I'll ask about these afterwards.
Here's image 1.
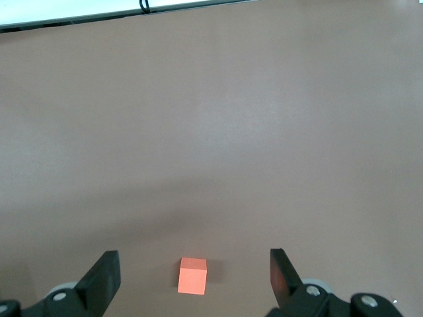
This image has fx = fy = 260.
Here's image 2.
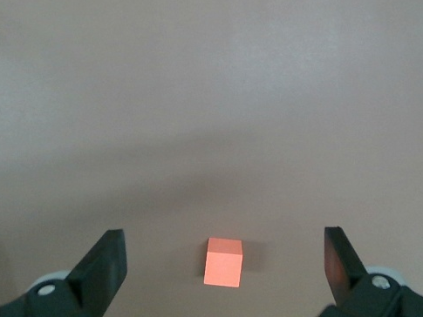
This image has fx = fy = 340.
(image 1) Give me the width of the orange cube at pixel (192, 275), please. 2.5 inches
